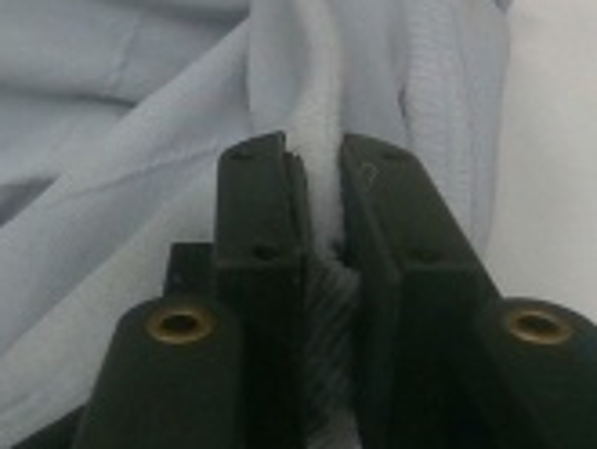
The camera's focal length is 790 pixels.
In this picture, how far from the camera is the spot at pixel <360, 34>? Answer in cm. Just the number. Answer: 13.7
closer to camera: the spot at pixel <435, 443> or the spot at pixel <161, 121>? Answer: spot at pixel <435, 443>
So how far away from us is the spot at pixel <341, 52> in this picture? Answer in cm. Just the number. Answer: 12.8
Which is nearer to us in this shot, the spot at pixel <360, 273> or the spot at pixel <443, 9>? Answer: spot at pixel <360, 273>
How far apart are the spot at pixel <341, 52> and the spot at pixel <161, 121> in real space, point to point? Answer in cm. Just the number. Answer: 7.7
I'd like to know the distance between the spot at pixel <302, 277> and the spot at pixel <443, 9>. Answer in cm. Just the number. Answer: 8.1
Tell me how far into the scene the spot at pixel <302, 277> sits, measured from the camera. Answer in cm. Just the number. Answer: 7.8
